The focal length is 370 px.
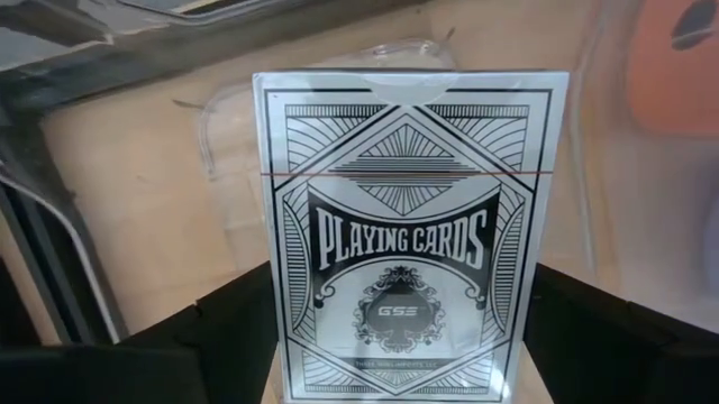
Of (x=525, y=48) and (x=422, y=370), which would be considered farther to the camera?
(x=525, y=48)

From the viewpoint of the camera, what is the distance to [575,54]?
17.5 centimetres

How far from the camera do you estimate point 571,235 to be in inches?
7.58

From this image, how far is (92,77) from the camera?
18.6cm

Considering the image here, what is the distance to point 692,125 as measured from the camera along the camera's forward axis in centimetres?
17.8

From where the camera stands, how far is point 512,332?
0.298 feet

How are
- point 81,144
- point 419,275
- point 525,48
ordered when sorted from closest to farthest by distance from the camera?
point 419,275 → point 525,48 → point 81,144

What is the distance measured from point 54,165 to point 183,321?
0.636 feet

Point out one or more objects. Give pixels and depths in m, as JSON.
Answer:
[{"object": "orange die", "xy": [674, 56], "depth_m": 0.173}]

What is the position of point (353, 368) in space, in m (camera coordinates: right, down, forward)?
(-0.002, 0.043, 0.096)

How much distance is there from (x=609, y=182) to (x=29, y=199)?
12.03 inches

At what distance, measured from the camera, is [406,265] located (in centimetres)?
8.7

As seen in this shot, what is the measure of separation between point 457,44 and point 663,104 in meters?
0.105

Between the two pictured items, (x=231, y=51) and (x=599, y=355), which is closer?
(x=599, y=355)

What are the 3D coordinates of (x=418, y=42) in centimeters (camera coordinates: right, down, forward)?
(2.8, -8.1, 17.8)

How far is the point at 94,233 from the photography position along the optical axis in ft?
0.689

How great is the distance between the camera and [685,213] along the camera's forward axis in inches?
7.34

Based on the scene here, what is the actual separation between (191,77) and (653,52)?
9.05 inches
